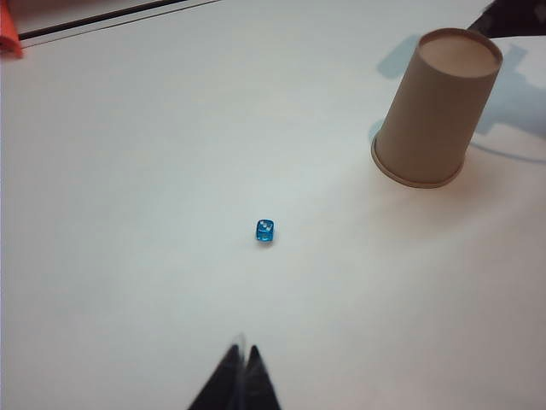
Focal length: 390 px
Shift the hand to face the orange cloth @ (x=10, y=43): how much over and up or down?
a. left: 263 mm and down: 35 mm
b. right: 263 mm and up: 35 mm
c. right: 263 mm and down: 35 mm
d. left: 263 mm and up: 35 mm
d.
how far is the tiny glossy blue die away from the gripper tips
a. 19 mm
b. 40 mm
c. 82 mm
d. 169 mm
d.
How far forward until the jaws are level with the tan paper cup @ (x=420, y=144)?
a. 103 mm
b. 197 mm
b.
Which direction and how far sideways to align the fingertips with the tan paper cup?
a. right: 106 mm
b. left: 106 mm
a.
